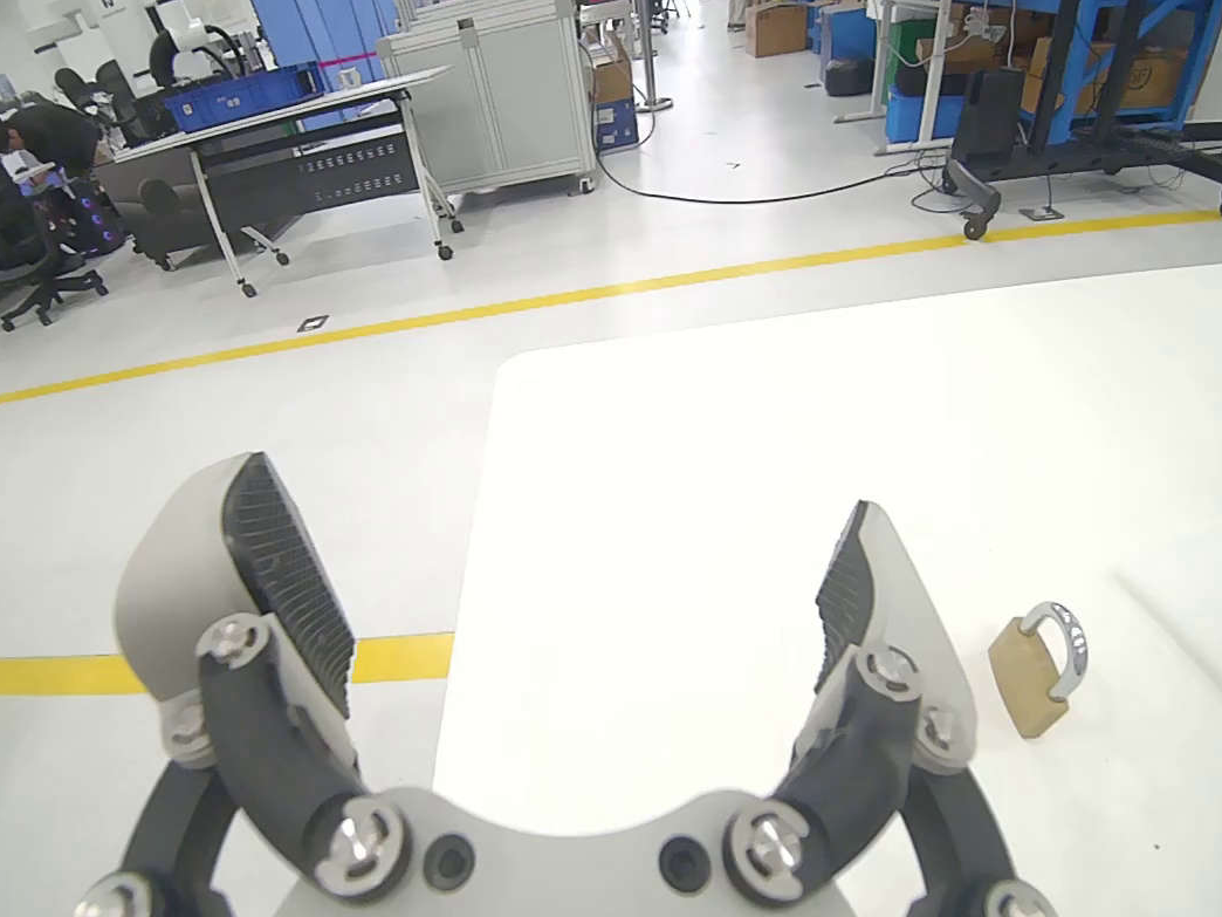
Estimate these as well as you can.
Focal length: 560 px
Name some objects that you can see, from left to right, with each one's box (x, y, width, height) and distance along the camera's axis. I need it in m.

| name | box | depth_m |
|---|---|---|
| blue storage bin | [164, 63, 163, 69] | 2.287 |
| cardboard box | [591, 42, 42, 63] | 3.464 |
| blue storage bin | [595, 98, 43, 53] | 3.617 |
| cardboard box | [746, 2, 62, 55] | 5.119 |
| blue storage bin | [886, 85, 77, 58] | 2.687 |
| brass padlock | [988, 602, 101, 137] | 0.232 |
| cardboard box | [1022, 37, 165, 78] | 2.065 |

